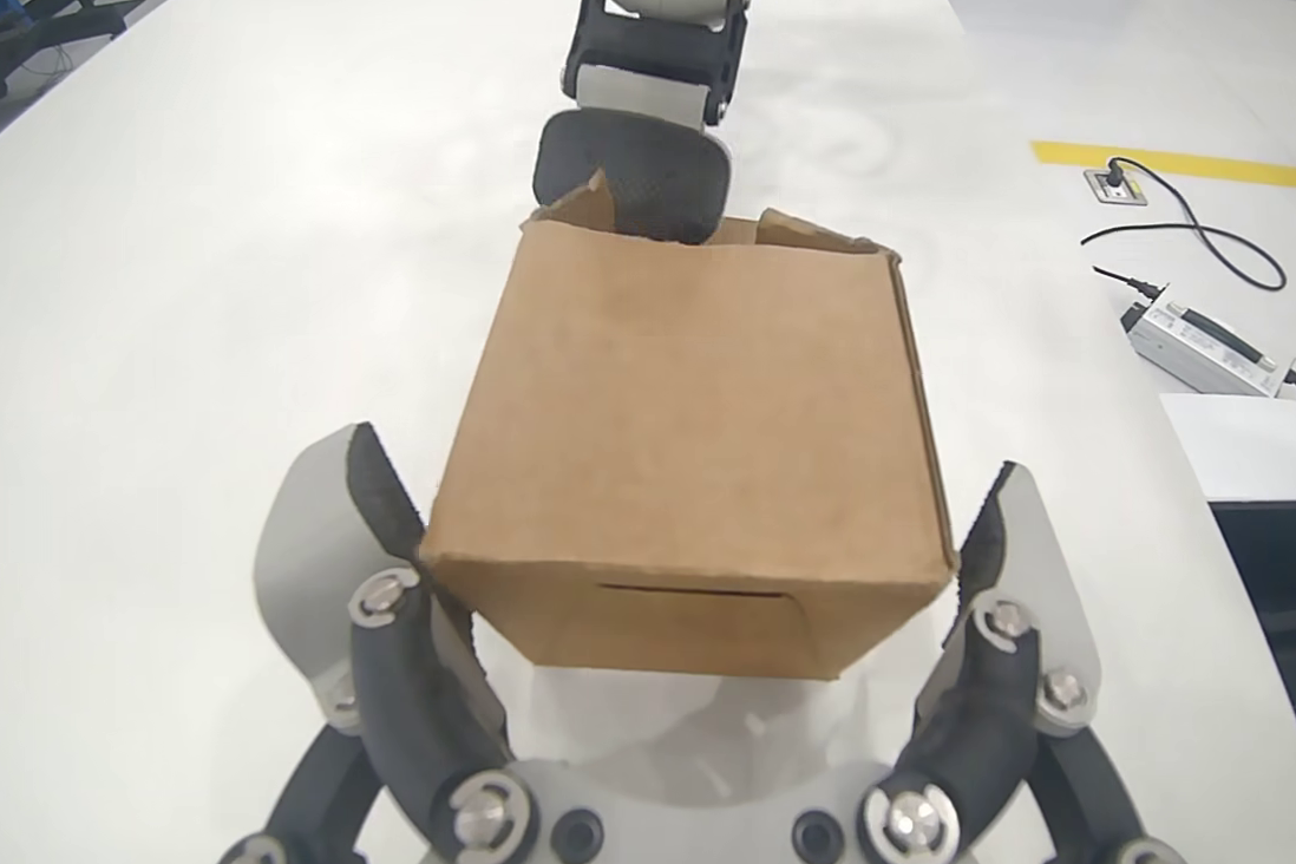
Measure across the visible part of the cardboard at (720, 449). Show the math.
True span ≈ 8.4 cm
Opposite edges: (467, 401), (941, 492)
Apparent span = √((941 - 467)² + (492 - 401)²) = 483 px
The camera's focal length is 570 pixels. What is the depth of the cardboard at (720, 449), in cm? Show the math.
Distance from the camera = focal length · true span / apparent span = 570 · 8.4 / 483 = 9.9 cm
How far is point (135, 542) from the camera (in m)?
0.161
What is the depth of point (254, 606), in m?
0.154
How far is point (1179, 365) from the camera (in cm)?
96.2
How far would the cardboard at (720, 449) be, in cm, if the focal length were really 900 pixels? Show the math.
Distance from the camera = focal length · true span / apparent span = 900 · 8.4 / 483 = 15.7 cm
